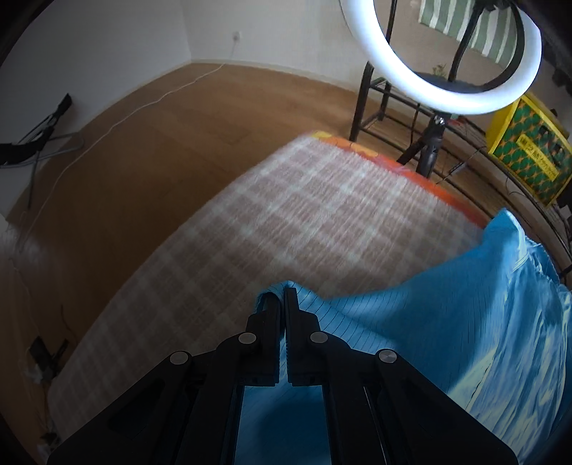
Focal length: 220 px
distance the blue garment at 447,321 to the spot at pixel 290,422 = 14.2 centimeters
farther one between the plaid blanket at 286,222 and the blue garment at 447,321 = the plaid blanket
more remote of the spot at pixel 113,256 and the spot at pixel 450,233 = the spot at pixel 113,256
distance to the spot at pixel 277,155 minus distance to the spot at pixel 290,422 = 16.1 centimeters
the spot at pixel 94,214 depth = 60.9 centimeters
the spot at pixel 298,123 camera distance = 82.7 centimeters
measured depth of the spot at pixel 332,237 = 20.3 centimeters
